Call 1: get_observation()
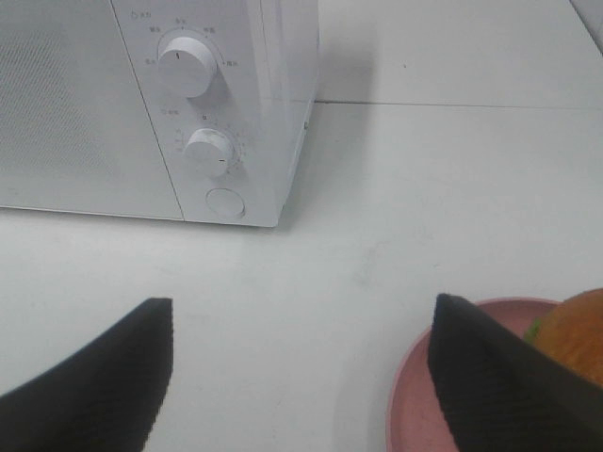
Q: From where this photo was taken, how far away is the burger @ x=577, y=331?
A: Roughly 0.272 m.
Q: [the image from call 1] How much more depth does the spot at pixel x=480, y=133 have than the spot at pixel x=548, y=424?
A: Roughly 0.476 m.
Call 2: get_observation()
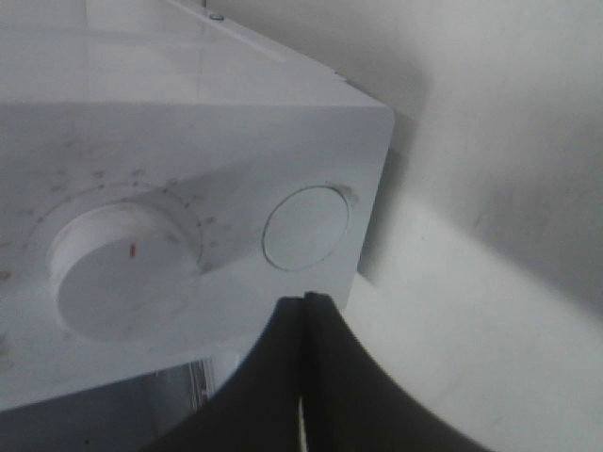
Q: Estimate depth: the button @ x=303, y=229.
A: Roughly 0.162 m.
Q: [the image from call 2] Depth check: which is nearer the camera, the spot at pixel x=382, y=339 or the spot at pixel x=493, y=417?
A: The spot at pixel x=493, y=417.
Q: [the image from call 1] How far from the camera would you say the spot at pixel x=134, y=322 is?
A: Roughly 0.099 m.
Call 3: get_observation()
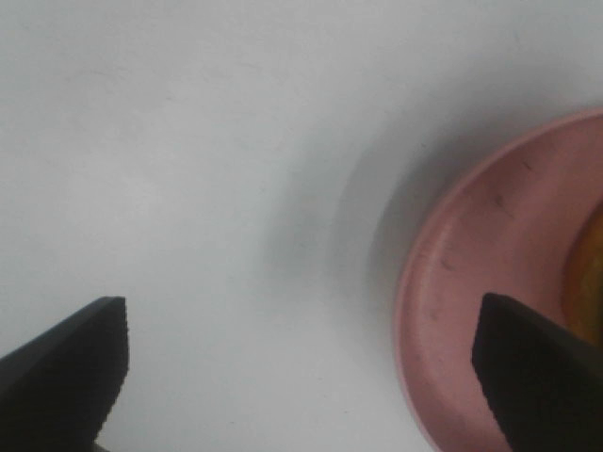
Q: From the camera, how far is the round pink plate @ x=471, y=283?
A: Roughly 0.227 m.
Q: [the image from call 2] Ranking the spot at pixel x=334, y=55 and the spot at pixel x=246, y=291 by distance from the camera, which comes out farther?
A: The spot at pixel x=334, y=55.
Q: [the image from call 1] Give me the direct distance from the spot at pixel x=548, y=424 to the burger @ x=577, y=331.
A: Roughly 0.238 m.
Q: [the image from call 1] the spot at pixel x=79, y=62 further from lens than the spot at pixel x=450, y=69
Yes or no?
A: No.
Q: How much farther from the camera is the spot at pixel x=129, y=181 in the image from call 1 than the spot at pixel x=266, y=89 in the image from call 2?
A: 0.275 m.
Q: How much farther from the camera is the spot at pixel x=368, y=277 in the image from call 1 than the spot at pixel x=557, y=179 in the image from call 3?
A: 0.183 m.
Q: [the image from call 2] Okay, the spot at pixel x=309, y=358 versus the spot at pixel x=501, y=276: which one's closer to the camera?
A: The spot at pixel x=309, y=358.
